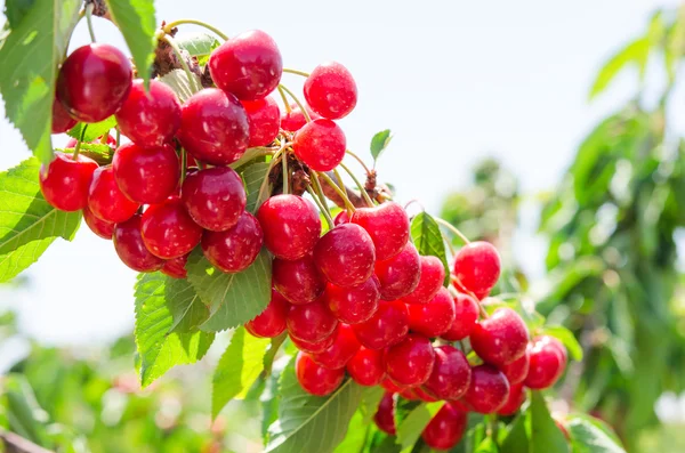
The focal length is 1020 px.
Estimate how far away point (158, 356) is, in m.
0.357
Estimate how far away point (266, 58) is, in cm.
31.9
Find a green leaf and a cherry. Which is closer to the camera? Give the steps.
Green leaf: pixel (161, 333), depth ≈ 35.4 cm
Cherry: pixel (94, 82), depth ≈ 28.1 cm
Compare the depths: 28.1 < 35.4
Closer to the camera: cherry
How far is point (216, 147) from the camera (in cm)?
30.4
